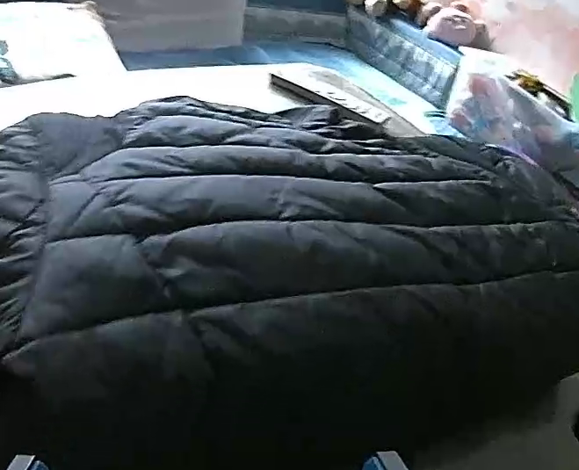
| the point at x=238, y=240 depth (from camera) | 0.244 metres |
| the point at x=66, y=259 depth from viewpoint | 0.206 metres |
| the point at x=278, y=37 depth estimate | 1.894 metres |
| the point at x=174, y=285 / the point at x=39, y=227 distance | 0.066 metres |
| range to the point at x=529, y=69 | 1.616 metres |
